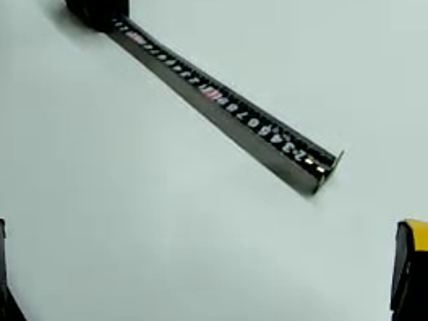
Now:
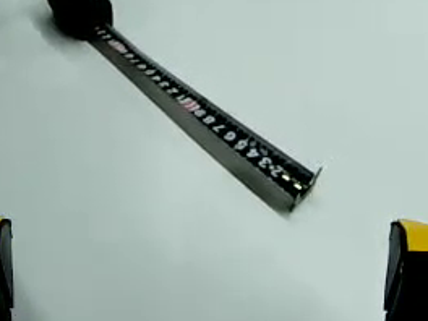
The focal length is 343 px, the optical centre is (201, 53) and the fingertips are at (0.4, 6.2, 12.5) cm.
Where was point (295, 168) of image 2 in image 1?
[317, 152]
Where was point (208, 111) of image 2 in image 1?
[231, 99]
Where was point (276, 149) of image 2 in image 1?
[299, 135]
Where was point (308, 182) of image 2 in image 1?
[331, 165]
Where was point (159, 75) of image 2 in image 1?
[180, 65]
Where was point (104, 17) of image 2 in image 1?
[121, 8]
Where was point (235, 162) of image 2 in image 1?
[260, 148]
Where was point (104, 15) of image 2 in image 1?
[121, 7]
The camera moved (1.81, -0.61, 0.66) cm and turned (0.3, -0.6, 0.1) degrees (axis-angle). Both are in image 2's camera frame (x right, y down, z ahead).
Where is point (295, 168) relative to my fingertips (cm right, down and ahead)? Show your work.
Same point in image 1: (317, 152)
Lens distortion: too large to triangulate
Depth by eye: about 19.4 cm
Right of the camera: about 5.6 cm
Down from the camera: about 6.9 cm
Offset = (right, down, depth) - fingertips = (5.6, 6.9, 19.4) - (0.4, 6.2, 12.5) = (5.2, 0.7, 6.9) cm
Between the fingers? no
